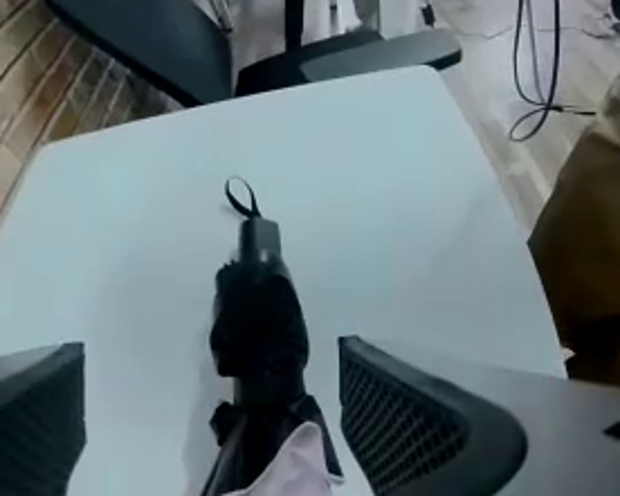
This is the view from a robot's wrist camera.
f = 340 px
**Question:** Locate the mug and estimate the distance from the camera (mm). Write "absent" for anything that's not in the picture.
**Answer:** absent

**Question:** Find a white rectangular table. Give the pixel, then the depth in mm. Write "absent" for anything that's not in the picture.
**Answer:** (418, 176), 316 mm

